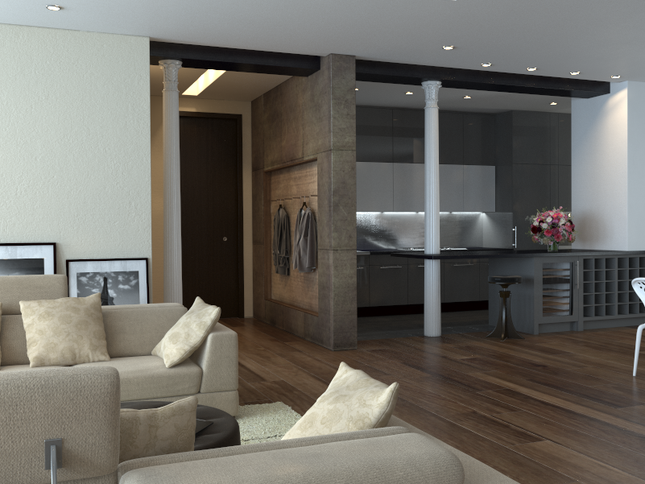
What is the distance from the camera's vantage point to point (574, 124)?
9443 mm

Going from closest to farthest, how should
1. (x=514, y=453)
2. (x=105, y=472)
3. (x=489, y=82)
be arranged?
(x=105, y=472) → (x=514, y=453) → (x=489, y=82)

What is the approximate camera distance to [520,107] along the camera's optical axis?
34.5 feet

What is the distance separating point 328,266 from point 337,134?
53.1 inches

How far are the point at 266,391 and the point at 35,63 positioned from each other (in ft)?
11.3

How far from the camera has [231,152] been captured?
32.4 ft

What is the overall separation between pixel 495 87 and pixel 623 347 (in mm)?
3296

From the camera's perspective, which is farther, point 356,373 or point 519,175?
point 519,175

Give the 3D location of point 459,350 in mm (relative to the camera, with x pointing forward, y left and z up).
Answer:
(7178, -1379, -1094)

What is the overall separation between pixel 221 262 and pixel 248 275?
406mm

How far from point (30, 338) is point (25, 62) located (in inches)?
108

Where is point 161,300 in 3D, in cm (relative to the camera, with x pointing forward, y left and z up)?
(947, 213, -78)

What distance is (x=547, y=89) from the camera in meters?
8.59

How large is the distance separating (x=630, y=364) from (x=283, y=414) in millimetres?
3456

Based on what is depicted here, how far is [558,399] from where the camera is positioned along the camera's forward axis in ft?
16.9

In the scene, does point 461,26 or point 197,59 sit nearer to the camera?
point 461,26

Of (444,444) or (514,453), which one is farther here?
(514,453)

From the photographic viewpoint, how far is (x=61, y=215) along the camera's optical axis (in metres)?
6.26

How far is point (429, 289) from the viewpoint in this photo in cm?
812

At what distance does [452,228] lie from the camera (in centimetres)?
1124

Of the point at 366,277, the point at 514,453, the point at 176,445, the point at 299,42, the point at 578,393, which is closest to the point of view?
the point at 176,445

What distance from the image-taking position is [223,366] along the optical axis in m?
4.55

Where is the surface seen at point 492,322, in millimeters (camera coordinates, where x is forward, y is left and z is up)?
(8951, -2135, -1011)
